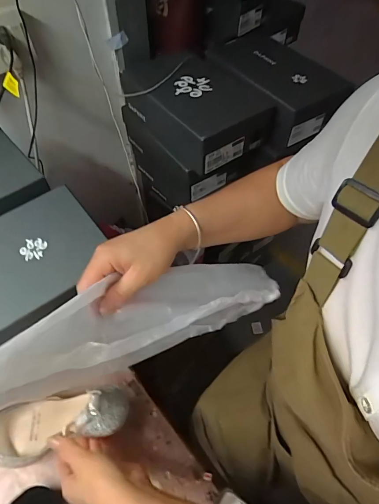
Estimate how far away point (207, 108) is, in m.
0.708
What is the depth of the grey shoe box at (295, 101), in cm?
81.6
